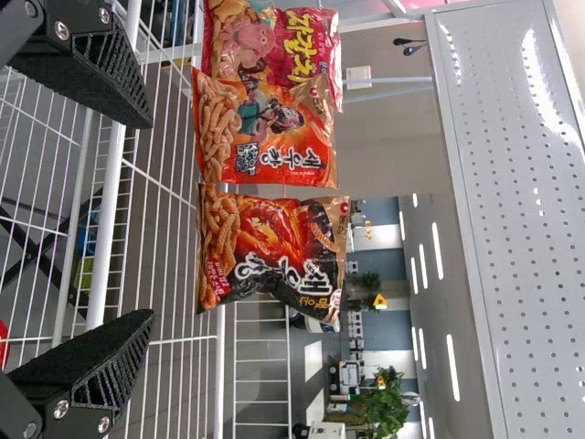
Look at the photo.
So how far away from us is pixel 460,199 in this picture (inches)? Round it. Return JSON.
=> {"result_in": 20}
Under 8.7 in from the camera, pixel 216,198? Return JSON.
=> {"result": false}
I need the actual distance from pixel 348,38 to the perforated panel at 530,229, not the on-screen one. (Unit: inches) Round it. Return JSON.
=> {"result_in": 66}
delta depth pixel 348,38 vs the perforated panel at 530,229 (inches)? Round it. Return JSON.
=> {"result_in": 54}
camera to pixel 305,141 distance pls
(Unit: inches) Round it. Return JSON.
=> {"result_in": 20}
Estimate how far from the lens pixel 546,93 is. (Unit: inches) Round it. Return JSON.
=> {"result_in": 20}
From the camera, how far is pixel 227,300 (inches)? Round it. Return JSON.
=> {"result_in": 18}
